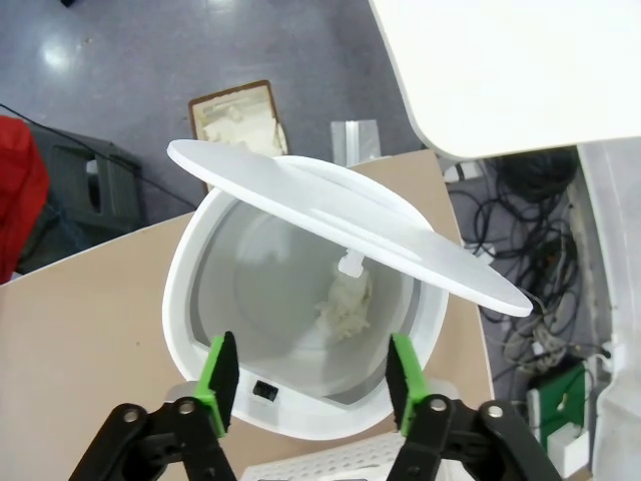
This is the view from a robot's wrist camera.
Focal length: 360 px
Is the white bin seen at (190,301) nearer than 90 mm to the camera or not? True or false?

false

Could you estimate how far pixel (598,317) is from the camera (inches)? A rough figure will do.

~47 in

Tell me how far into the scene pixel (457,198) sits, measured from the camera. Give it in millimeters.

~1194 mm

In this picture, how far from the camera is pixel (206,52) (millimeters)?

~1169 mm

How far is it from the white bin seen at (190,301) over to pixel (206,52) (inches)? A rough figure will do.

~51 in

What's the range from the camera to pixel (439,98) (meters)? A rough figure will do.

~0.31 m

